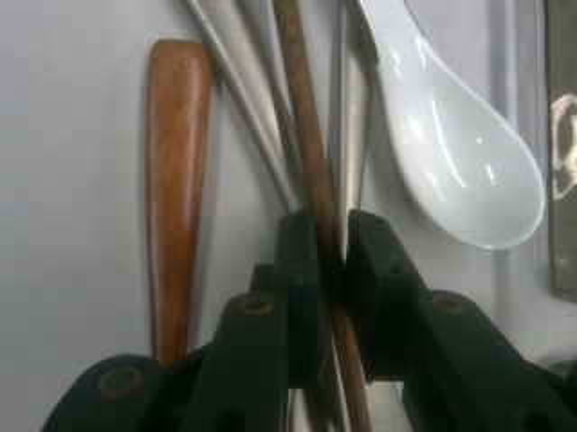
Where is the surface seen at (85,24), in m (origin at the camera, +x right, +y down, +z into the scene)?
(-0.052, -0.050, 0.102)

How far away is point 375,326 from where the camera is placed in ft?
0.240

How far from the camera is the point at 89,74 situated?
10.3cm

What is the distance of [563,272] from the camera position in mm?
141

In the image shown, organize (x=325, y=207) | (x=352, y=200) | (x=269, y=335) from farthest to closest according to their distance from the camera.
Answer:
(x=352, y=200) → (x=325, y=207) → (x=269, y=335)

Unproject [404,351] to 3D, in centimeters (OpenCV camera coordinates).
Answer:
(2.1, 2.5, 7.1)

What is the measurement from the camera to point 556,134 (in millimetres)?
139

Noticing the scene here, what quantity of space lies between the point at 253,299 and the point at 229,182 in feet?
0.170

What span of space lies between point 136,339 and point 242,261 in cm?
3.6

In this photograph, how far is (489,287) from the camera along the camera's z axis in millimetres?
143

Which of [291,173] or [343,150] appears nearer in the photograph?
[291,173]

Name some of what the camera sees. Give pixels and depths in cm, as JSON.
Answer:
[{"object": "wooden spoon handle", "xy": [175, 170], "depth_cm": 10.2}, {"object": "thin brown wooden chopstick", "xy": [311, 135], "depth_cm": 9.5}, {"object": "white ceramic spoon", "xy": [453, 162], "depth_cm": 12.1}]

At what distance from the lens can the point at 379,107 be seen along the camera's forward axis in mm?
122

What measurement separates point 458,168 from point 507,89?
45mm

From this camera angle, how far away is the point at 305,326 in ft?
0.233

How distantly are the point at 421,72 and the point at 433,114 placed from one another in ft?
0.043

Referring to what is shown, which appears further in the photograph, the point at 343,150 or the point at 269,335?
the point at 343,150

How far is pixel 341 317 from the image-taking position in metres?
0.092
